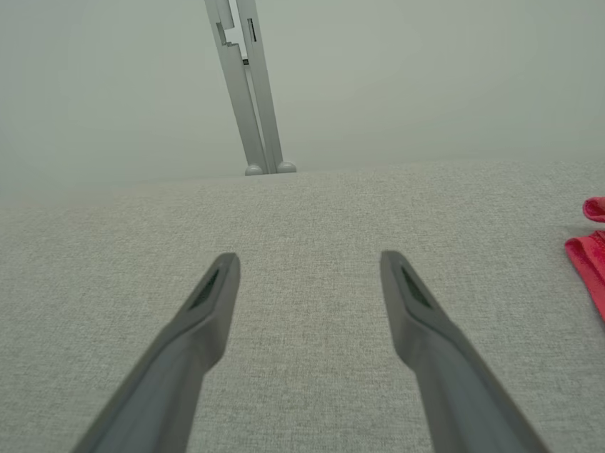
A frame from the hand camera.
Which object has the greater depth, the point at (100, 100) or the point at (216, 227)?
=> point at (100, 100)
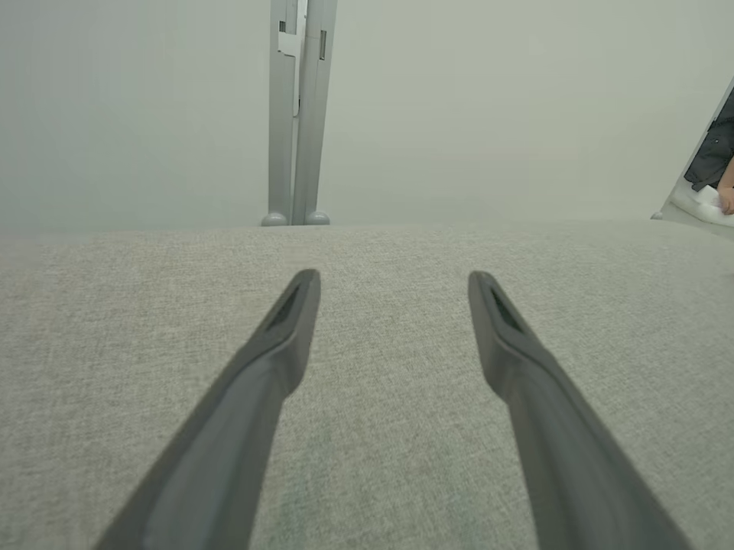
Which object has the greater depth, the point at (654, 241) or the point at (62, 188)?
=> point at (62, 188)
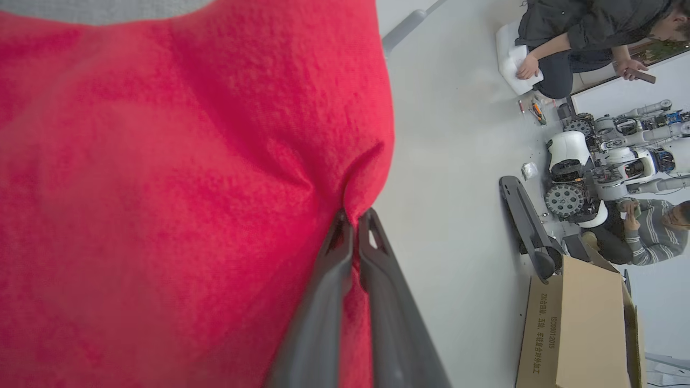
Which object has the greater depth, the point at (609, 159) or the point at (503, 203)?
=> point at (609, 159)
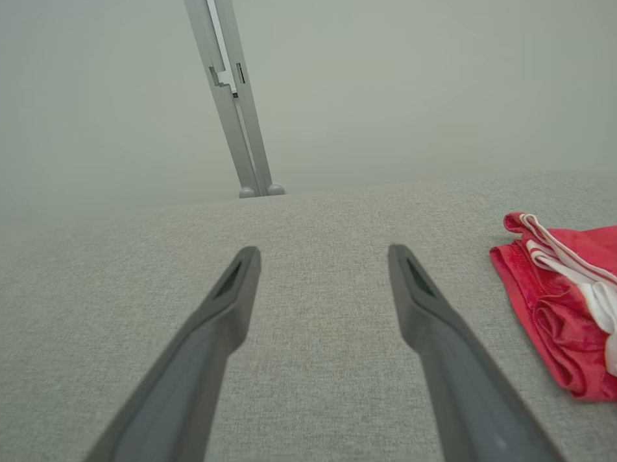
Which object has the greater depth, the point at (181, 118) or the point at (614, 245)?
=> point at (181, 118)
